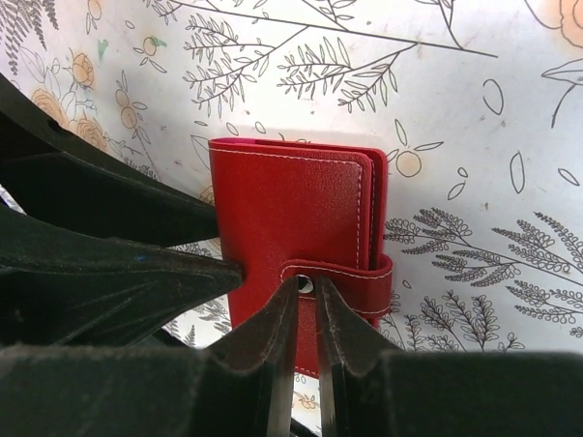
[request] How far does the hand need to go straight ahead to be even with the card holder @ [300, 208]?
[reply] About 2.0 centimetres
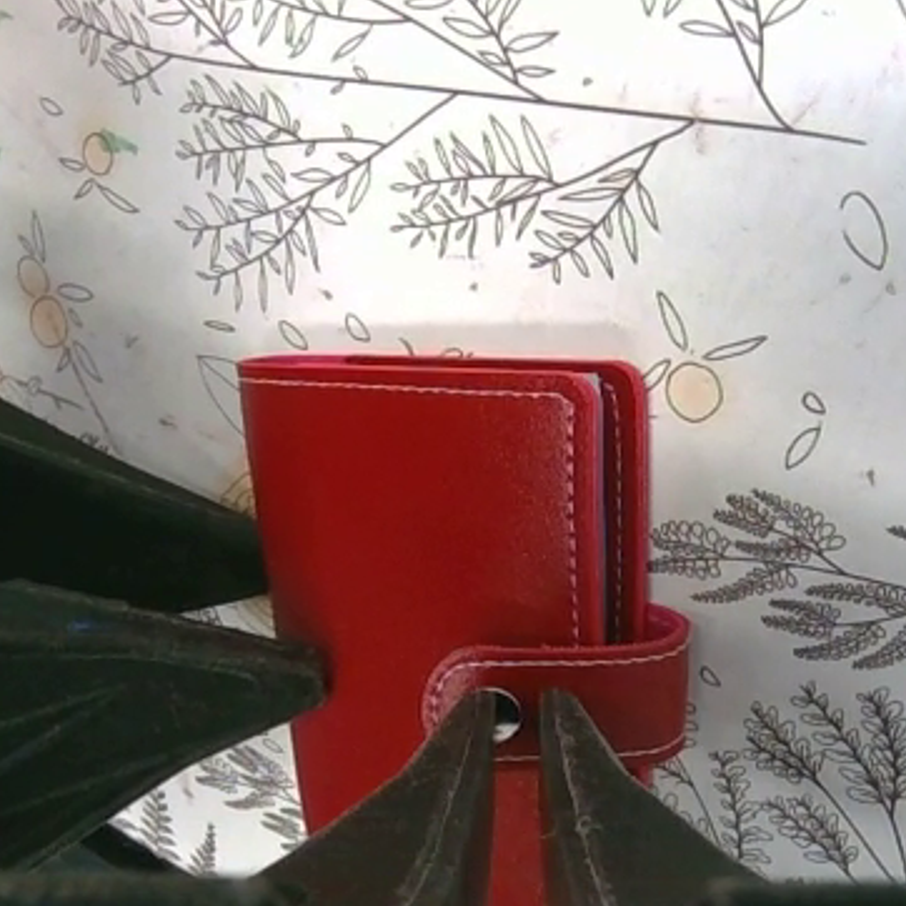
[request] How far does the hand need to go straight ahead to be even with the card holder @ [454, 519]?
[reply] About 3.1 centimetres
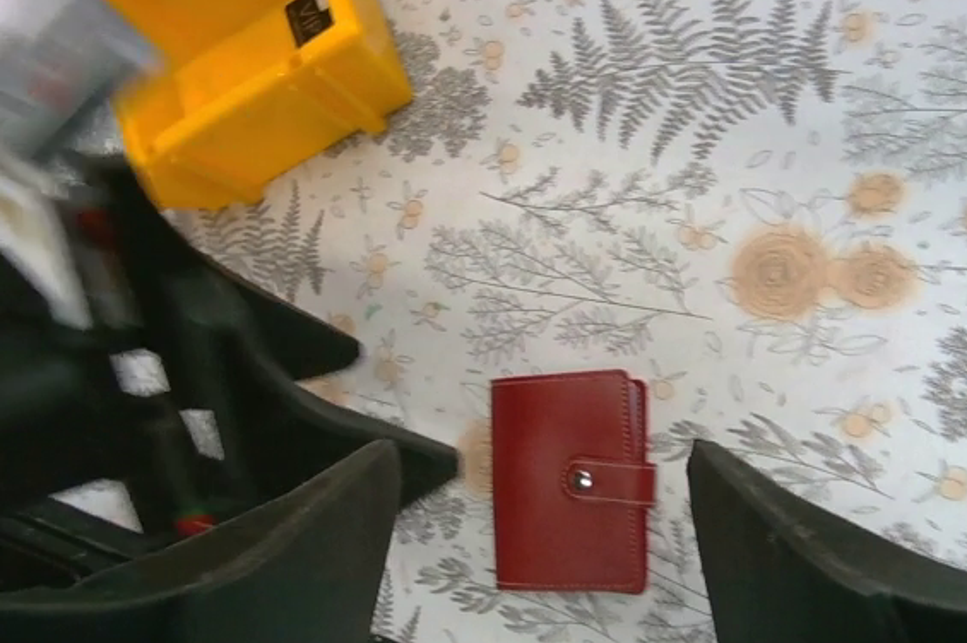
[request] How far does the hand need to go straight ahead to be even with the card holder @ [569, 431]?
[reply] About 10.5 centimetres
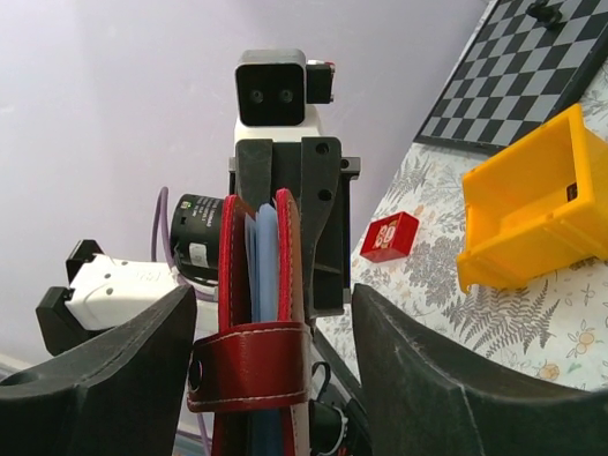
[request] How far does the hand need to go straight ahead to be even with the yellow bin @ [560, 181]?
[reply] About 26.8 centimetres
